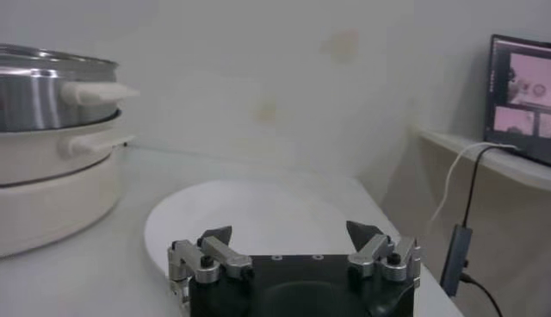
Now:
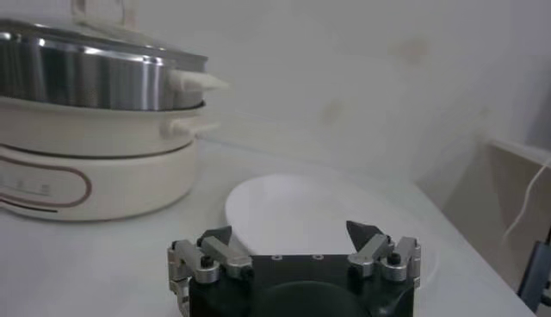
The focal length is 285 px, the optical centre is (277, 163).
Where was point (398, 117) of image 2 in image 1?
[333, 115]
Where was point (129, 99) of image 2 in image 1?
[19, 118]
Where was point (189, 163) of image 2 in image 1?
[110, 179]
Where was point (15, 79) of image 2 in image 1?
out of view
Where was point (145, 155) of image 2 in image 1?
[48, 177]
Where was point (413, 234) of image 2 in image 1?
[345, 231]
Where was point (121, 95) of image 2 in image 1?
[5, 114]
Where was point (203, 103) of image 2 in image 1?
[118, 113]
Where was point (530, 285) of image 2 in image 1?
[448, 266]
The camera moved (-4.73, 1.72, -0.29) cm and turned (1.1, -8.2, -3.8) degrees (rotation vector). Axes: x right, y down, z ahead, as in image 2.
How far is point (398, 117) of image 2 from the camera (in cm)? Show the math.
Same point in image 1: (333, 115)
Lens distortion: small
Corrected for the turn = (333, 115) rotated by (-1.1, 8.2, 3.8) degrees = (380, 124)
Shift in x = 380 - 398 = -18 px
Pixels from centre = 380 - 277 = 103 px
Depth = (focal length * move right - pixels from centre * move ahead) / shift = (285 * (-4.73) - 103 * (-0.29)) / (-18) = (-1348.05 - (-29.87)) / (-18) = -1318.18 / (-18) = 73.2 cm
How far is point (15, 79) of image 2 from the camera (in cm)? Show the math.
Same point in image 1: out of view, so can't triangulate
Estimated depth ~ 27.8 cm
